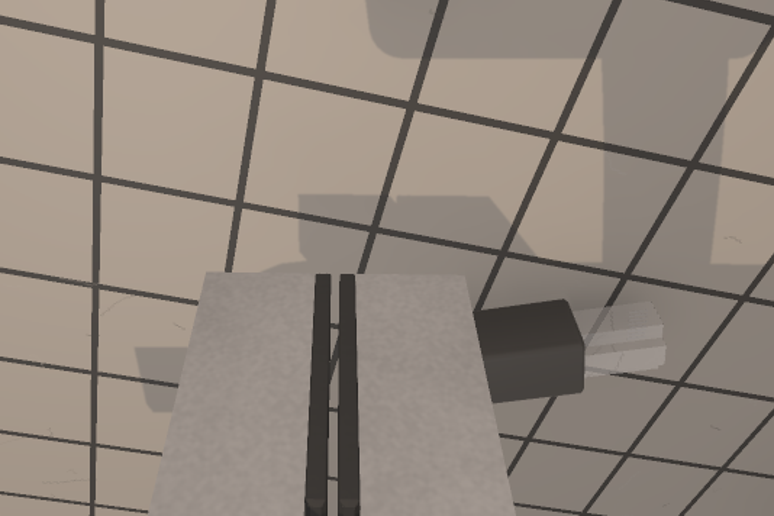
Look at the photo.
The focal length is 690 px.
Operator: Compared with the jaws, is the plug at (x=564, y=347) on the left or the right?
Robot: Right
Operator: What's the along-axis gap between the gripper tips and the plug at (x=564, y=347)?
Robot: 2.3 cm
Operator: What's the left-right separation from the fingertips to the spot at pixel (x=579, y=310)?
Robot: Right by 4.7 cm
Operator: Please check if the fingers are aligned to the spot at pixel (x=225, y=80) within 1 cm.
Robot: No
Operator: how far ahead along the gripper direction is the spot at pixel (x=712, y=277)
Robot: 3.7 cm
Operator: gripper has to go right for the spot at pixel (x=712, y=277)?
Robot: Yes
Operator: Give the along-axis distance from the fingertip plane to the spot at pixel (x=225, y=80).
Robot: 3.8 cm
